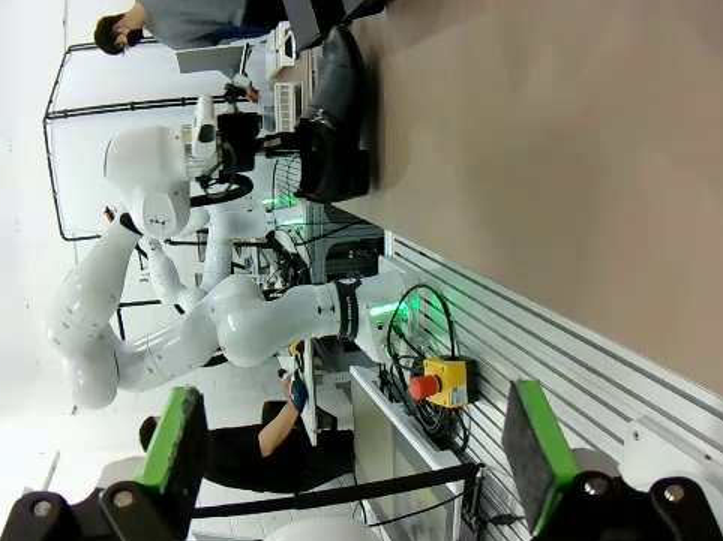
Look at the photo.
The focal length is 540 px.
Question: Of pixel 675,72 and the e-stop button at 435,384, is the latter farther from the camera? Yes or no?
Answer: yes

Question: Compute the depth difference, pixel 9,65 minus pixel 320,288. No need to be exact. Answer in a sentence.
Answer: Along the optical axis, pixel 9,65 lies beyond pixel 320,288 by 315 cm.

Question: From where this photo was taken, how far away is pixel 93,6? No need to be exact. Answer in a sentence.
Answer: Seen from the camera, pixel 93,6 lies at a depth of 451 cm.

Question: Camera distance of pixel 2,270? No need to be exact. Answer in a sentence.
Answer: The picture puts pixel 2,270 at a depth of 443 cm.

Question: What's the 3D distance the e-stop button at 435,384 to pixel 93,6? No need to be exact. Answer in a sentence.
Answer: Pixel 93,6 lies at a distance from the e-stop button at 435,384 of about 538 cm.

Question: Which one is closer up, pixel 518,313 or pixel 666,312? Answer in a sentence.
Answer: From the camera's viewpoint, the closer of pixel 518,313 and pixel 666,312 is pixel 666,312.

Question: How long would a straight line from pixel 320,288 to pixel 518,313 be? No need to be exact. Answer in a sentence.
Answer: Pixel 518,313 lies at a distance from pixel 320,288 of about 48 cm.

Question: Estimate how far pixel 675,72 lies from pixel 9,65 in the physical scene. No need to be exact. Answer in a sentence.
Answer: Pixel 675,72 lies at a distance from pixel 9,65 of about 570 cm.

